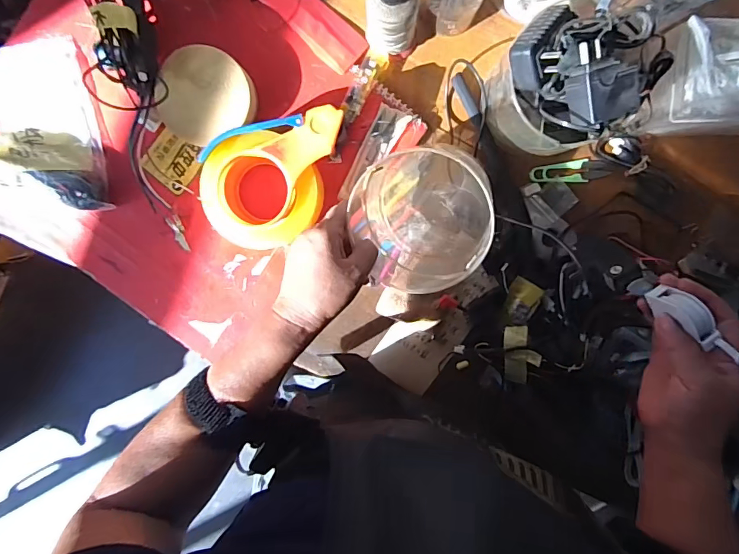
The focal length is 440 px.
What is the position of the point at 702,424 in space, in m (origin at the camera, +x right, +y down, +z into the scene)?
(0.243, 0.108, 0.312)

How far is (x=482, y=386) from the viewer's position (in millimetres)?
529

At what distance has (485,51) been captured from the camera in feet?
1.614

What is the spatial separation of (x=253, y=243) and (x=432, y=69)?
0.282 meters

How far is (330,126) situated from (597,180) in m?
0.312

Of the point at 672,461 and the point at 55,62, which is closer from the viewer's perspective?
the point at 672,461

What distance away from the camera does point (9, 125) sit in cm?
49.3

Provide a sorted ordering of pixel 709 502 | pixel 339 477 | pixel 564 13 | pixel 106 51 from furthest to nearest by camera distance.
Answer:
pixel 106 51 > pixel 564 13 > pixel 709 502 > pixel 339 477

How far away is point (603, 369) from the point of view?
49.7 cm

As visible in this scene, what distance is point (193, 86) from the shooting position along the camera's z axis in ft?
1.526

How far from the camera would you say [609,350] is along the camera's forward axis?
492 mm

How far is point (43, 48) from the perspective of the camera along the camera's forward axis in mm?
483

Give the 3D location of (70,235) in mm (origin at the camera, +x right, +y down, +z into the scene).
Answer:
(-347, -48, 528)

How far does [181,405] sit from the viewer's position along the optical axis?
1.130 feet

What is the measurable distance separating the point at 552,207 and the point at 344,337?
11.34 inches

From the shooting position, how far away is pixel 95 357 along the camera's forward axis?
4.903 feet

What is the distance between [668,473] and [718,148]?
0.382 metres

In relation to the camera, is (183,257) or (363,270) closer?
(363,270)

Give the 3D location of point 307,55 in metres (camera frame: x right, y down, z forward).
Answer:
(-0.067, -0.243, 0.487)

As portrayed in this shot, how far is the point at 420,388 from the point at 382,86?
354mm

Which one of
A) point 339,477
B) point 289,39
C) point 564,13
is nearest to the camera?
point 339,477

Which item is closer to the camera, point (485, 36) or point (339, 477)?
point (339, 477)

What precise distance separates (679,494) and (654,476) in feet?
0.066
